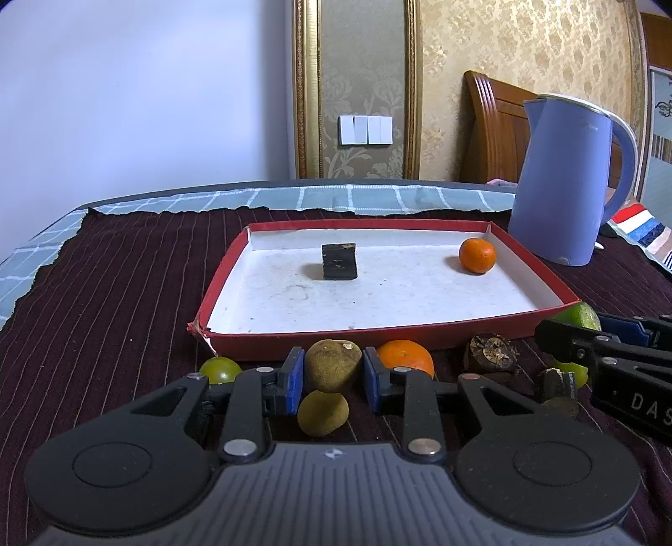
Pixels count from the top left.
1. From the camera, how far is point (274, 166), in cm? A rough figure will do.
It's roughly 93 cm from the lens.
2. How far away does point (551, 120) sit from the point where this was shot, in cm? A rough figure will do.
The camera is 30 cm from point (551, 120).
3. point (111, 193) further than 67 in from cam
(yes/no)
no
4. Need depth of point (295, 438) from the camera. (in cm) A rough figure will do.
Estimated at 17 cm.
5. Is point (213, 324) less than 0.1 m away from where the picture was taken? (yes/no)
no
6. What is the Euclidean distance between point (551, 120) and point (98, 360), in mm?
It's about 567 mm.
